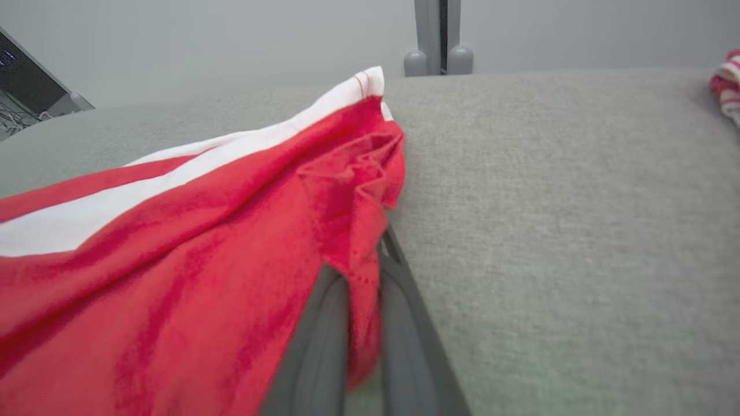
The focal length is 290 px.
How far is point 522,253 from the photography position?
11.0 cm

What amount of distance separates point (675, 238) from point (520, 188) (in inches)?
2.29

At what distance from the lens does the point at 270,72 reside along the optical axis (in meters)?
0.558

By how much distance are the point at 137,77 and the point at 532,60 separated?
85.1cm

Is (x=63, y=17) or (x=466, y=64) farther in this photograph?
(x=63, y=17)

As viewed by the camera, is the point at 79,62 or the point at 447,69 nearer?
the point at 447,69

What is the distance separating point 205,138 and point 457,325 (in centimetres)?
21.7

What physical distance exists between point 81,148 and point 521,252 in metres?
0.373

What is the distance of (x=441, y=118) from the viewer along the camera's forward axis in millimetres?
177

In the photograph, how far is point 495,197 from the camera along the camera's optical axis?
130 mm

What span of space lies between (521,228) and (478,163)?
0.042 m

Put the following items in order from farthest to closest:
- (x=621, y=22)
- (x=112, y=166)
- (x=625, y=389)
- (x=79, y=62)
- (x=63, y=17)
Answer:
1. (x=79, y=62)
2. (x=63, y=17)
3. (x=621, y=22)
4. (x=112, y=166)
5. (x=625, y=389)

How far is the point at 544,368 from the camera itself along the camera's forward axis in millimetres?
87

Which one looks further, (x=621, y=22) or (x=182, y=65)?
(x=182, y=65)

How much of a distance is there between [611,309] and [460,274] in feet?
0.164

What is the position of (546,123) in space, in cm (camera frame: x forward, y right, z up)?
(15.8, 10.0, 4.6)

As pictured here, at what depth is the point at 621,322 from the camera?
90 mm

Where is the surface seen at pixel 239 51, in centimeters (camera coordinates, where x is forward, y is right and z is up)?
(53.8, -24.8, 29.4)

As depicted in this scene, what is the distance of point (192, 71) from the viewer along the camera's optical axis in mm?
606

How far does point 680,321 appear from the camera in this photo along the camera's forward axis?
0.087 meters

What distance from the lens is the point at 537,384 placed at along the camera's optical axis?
0.277 feet

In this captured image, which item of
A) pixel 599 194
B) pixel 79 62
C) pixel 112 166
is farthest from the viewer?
pixel 79 62

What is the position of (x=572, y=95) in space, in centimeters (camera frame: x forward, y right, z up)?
(17.3, 12.7, 6.8)
